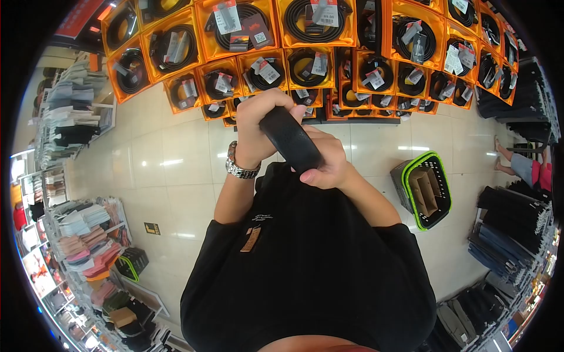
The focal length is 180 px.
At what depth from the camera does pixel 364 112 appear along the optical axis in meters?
1.05

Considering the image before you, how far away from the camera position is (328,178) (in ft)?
0.77

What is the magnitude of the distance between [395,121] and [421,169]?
17.97 inches

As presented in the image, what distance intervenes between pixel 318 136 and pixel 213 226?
27.5 centimetres

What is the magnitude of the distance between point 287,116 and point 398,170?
1.32 m

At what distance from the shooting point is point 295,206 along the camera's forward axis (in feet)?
1.03

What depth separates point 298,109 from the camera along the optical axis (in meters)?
0.19

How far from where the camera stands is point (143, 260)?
1.73m

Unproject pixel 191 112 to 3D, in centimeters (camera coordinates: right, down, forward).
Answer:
(-87.3, -63.7, 136.3)

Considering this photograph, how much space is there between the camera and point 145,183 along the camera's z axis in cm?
164.9

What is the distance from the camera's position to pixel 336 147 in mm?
220

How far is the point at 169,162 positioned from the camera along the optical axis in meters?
1.55

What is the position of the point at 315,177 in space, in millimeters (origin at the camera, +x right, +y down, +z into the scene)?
(31, -7, 211)

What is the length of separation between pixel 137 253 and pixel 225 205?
255.0 centimetres

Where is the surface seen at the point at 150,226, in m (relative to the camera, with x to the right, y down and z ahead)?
(-1.714, 0.538, 1.717)

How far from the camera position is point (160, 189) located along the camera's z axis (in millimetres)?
1673

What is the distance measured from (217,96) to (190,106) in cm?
11.5

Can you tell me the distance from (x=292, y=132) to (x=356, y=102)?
0.75 metres
